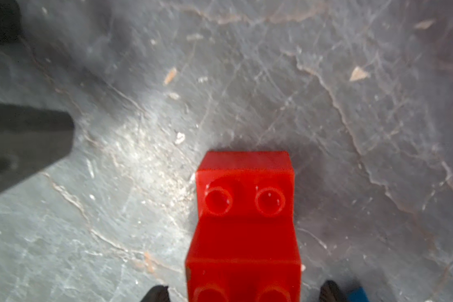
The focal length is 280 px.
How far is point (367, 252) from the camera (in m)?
0.115
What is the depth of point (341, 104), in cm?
9.9
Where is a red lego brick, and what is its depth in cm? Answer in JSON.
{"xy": [243, 256], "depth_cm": 8.4}
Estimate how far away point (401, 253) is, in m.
0.114
